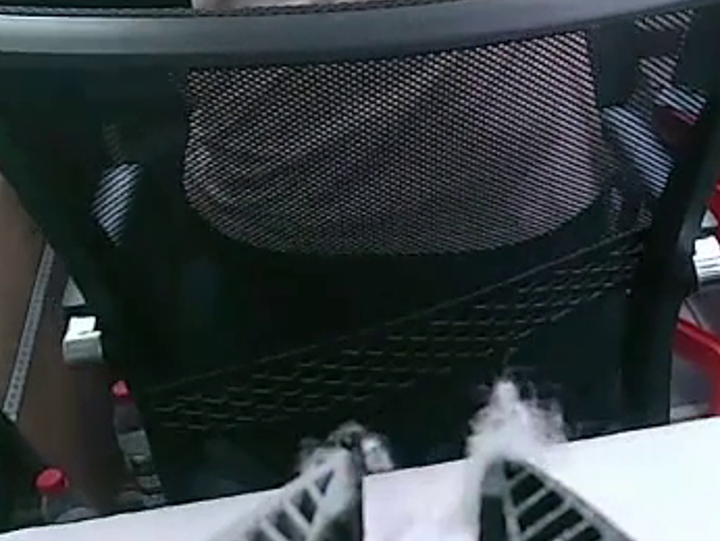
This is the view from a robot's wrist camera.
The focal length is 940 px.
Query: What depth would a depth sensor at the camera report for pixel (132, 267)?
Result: 63.3 centimeters
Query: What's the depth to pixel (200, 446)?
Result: 74.6 centimeters
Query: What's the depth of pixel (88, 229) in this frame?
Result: 58.7 centimeters
